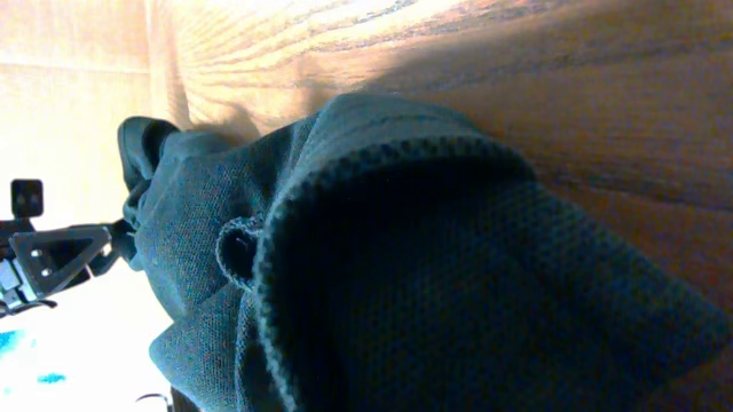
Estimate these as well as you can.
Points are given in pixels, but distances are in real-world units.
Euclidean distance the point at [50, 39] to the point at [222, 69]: 680 millimeters
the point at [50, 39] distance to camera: 663 millimeters
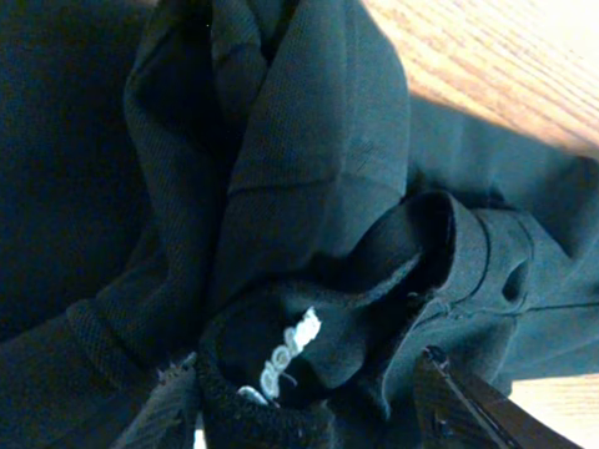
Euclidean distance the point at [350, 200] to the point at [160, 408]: 84 millimeters
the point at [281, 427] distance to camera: 86 millimeters
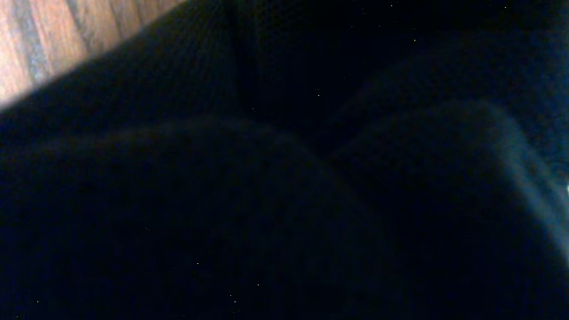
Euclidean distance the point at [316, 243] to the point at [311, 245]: 1 millimeter
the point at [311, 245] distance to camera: 49 millimeters
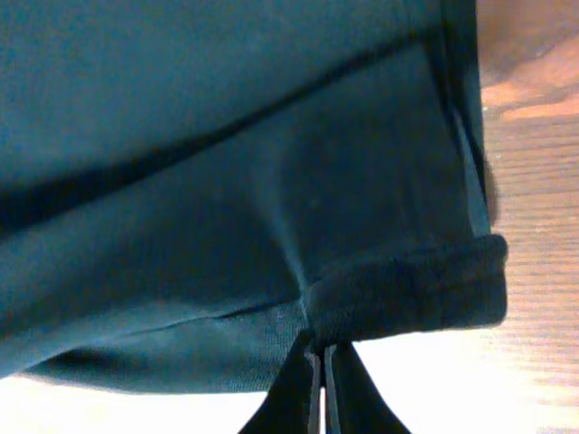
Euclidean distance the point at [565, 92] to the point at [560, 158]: 30 millimeters
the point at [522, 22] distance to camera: 159 millimeters
